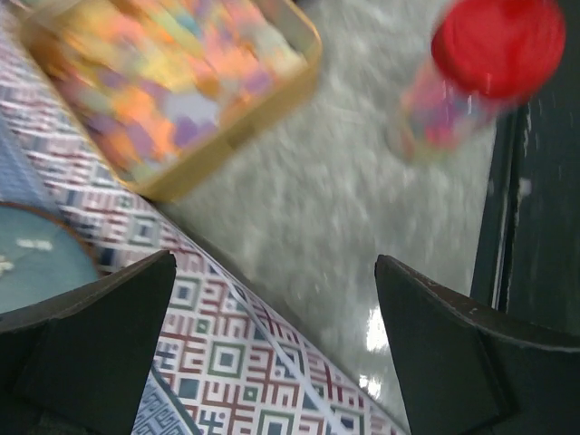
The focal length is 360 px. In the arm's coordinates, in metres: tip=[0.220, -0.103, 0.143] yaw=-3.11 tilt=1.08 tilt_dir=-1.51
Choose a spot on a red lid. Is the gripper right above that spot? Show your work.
Red lid: at (498, 47)
Spot straight below the gripper: (292, 275)
Error right in the picture ≈ 0.108 m
Error up in the picture ≈ 0.106 m
Picture right, in the arm's axes = (cos(yaw), sin(yaw)) = (cos(-3.11), sin(-3.11)) = (-1.000, -0.032)
Picture up, in the arm's axes = (-sin(yaw), cos(yaw)) = (0.032, -1.000)
Move = error right * picture right + error up * picture up = 0.108 * (-1.000, -0.032) + 0.106 * (0.032, -1.000) = (-0.105, -0.109) m
Target = tip + move = (0.220, -0.103) + (-0.105, -0.109) = (0.115, -0.212) m
Length of the move = sqrt((-0.105)^2 + (-0.109)^2) = 0.151 m
Lined up (within 0.02 m)? 0.151 >= 0.02, so no
